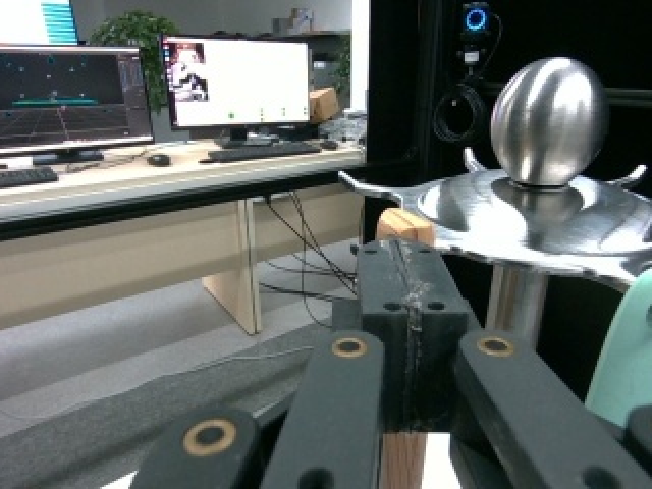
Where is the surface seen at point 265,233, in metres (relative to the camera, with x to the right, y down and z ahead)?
(-0.233, -0.044, 1.776)

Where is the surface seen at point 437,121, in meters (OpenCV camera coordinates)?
(0.344, -0.380, 1.343)

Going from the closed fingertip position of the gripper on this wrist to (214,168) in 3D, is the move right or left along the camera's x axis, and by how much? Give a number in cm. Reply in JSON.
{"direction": "left", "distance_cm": 39.0}

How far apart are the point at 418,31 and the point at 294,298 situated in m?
1.316

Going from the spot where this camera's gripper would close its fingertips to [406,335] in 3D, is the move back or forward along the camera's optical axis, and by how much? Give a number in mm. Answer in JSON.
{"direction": "back", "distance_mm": 30}

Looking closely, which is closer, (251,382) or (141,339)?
(251,382)

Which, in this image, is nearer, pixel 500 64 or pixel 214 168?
pixel 500 64

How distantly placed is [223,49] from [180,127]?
339 mm

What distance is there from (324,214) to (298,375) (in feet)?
2.182

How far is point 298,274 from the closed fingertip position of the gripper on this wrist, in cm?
227.3

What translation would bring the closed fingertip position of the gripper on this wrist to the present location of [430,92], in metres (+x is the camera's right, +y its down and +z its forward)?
(0.301, -0.467, 1.204)

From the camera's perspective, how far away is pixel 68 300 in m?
1.457

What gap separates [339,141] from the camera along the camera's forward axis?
193.9 cm

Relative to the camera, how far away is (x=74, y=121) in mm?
1608

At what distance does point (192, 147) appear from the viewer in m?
1.870

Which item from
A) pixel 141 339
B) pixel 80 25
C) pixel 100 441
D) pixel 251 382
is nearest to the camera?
pixel 100 441

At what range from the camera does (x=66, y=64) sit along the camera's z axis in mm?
1528

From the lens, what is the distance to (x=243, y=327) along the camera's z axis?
6.307 feet

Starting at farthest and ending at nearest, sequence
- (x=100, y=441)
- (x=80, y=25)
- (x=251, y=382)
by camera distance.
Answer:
(x=80, y=25) → (x=251, y=382) → (x=100, y=441)

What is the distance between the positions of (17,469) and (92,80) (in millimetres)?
1234

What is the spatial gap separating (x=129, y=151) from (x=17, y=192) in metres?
0.576

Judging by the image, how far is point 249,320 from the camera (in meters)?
1.872

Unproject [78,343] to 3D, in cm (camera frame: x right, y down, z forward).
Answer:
(-100.3, 40.3, 186.7)

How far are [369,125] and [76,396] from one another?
1.344m

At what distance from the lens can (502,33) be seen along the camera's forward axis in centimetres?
121.1

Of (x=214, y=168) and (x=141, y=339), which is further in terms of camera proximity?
(x=141, y=339)

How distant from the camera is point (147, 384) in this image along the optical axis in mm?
1609
